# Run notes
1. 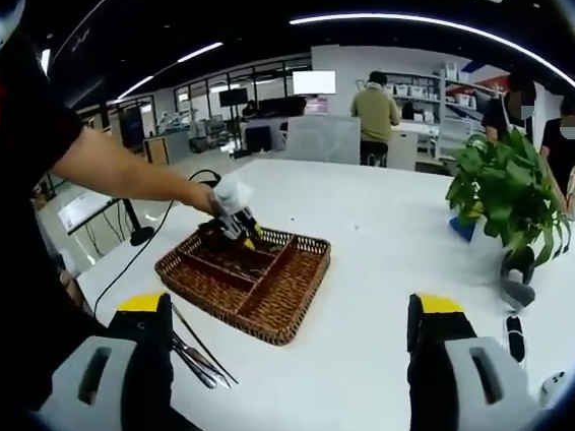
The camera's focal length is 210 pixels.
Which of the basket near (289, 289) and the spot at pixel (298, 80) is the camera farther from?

the spot at pixel (298, 80)

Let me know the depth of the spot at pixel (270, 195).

83.8 centimeters

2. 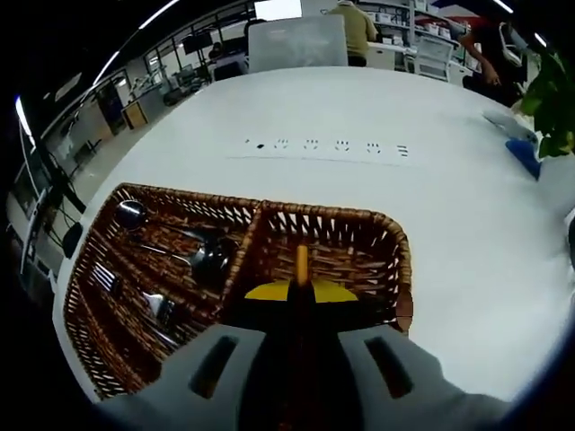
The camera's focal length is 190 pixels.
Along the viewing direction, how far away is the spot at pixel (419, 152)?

21.7 centimeters

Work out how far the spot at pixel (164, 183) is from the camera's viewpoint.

24.9 centimeters

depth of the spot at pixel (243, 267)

10.5 centimeters

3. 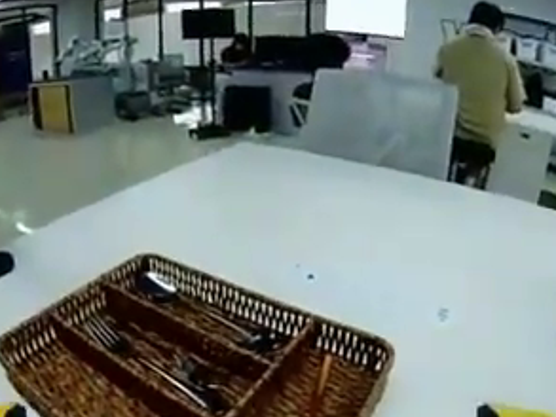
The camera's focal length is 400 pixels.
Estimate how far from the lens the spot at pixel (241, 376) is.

38.2 centimeters

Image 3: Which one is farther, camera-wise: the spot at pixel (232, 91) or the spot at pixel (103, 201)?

the spot at pixel (232, 91)

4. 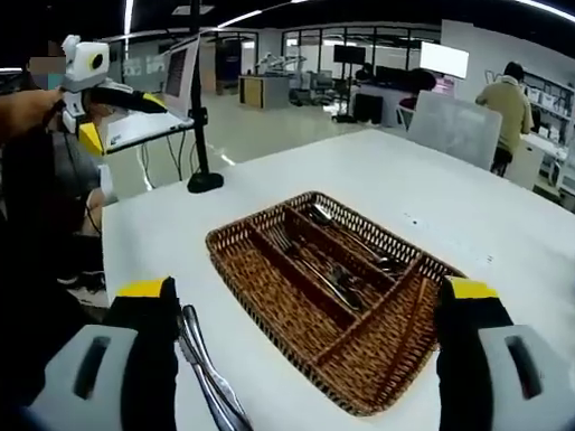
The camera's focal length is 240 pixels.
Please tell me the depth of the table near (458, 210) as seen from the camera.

50.2 centimeters

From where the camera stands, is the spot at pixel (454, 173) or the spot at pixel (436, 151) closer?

the spot at pixel (454, 173)

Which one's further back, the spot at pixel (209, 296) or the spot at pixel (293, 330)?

the spot at pixel (209, 296)

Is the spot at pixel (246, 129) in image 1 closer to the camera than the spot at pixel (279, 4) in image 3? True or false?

true

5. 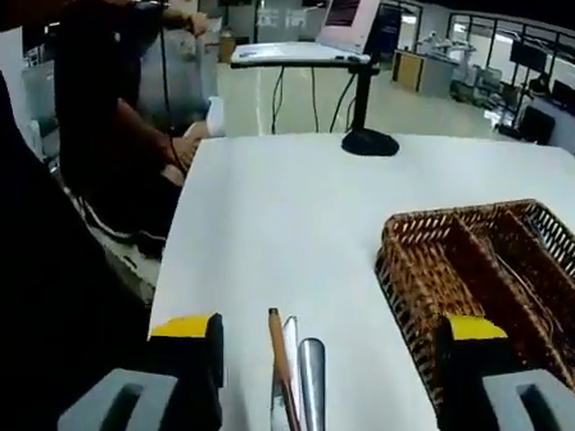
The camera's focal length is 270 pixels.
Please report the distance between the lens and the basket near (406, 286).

18.5 centimeters

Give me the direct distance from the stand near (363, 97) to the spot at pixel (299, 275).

58.6 centimeters

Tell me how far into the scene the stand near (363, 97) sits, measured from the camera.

65.8 centimeters

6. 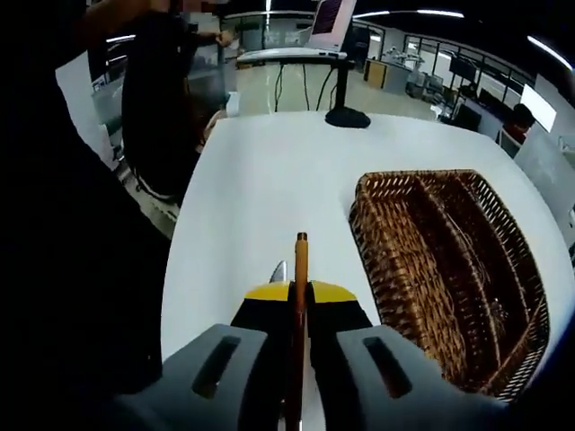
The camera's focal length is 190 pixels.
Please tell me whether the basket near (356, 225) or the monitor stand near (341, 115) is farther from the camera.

the monitor stand

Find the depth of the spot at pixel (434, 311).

12.4 centimeters

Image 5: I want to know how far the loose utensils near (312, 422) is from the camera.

14.0 centimeters

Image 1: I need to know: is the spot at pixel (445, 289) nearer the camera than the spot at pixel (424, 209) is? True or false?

true

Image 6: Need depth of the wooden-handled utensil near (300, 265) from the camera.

11.3 centimeters

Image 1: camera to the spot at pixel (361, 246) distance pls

52.9 centimeters

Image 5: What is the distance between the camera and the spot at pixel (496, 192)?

35.3 centimeters

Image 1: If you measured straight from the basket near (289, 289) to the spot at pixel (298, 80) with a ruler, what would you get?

299.5 centimeters

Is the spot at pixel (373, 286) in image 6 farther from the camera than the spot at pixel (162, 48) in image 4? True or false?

false

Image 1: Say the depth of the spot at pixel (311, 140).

118.4 centimeters

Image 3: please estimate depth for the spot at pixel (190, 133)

456.6 centimeters

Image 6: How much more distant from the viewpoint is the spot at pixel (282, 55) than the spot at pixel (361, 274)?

18.1 centimeters

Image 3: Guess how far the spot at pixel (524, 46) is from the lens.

394.9 centimeters

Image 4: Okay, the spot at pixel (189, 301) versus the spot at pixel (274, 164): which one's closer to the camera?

the spot at pixel (189, 301)

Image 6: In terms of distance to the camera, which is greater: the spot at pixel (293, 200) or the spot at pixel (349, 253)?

the spot at pixel (293, 200)

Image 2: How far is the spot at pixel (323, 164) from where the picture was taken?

22.1 centimeters

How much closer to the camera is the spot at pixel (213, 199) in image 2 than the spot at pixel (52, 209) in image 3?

251.3 centimeters

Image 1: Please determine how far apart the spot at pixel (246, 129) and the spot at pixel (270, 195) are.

410.8 centimeters

